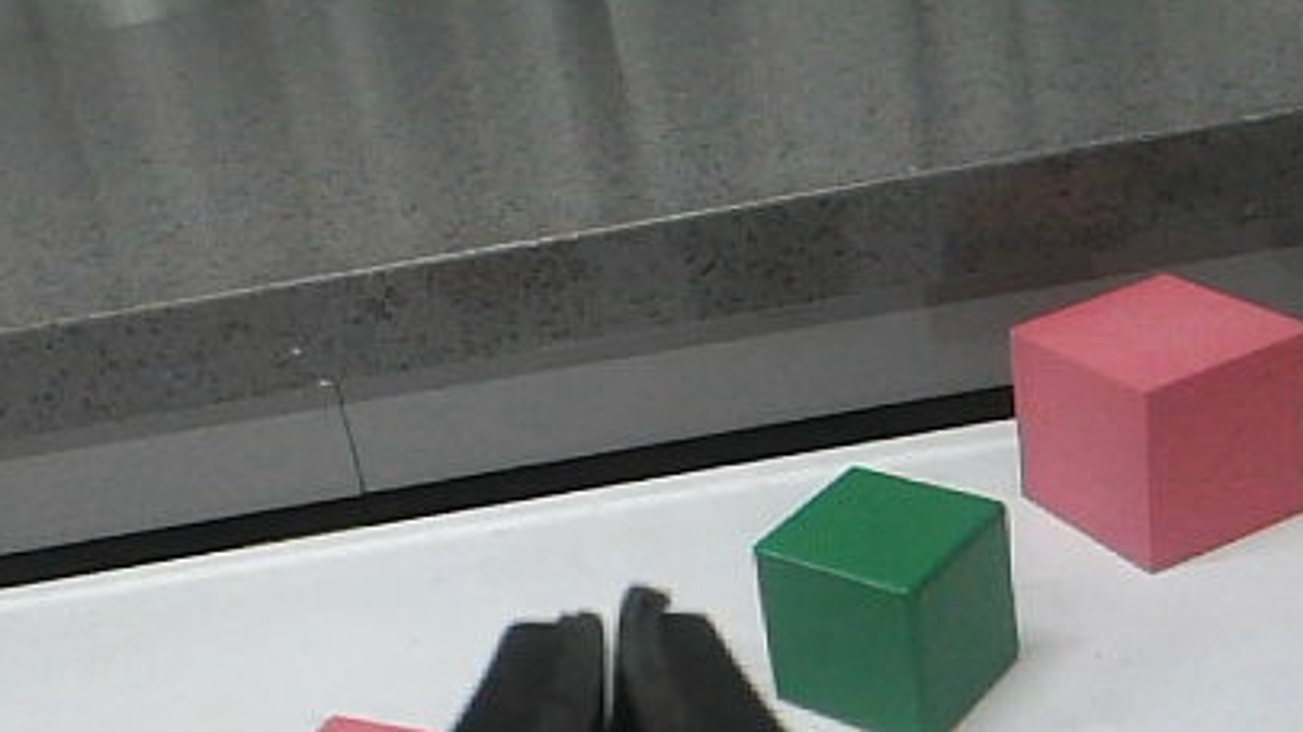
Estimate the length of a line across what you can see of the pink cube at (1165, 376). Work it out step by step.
Physical size ~ 8.8 cm
Edges: (1156, 277), (1183, 558)
Size in pixels = sqrt((1183 - 1156)**2 + (558 - 277)**2) = 282 px
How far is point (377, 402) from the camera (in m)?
0.545
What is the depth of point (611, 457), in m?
0.562
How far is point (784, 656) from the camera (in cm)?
42.1
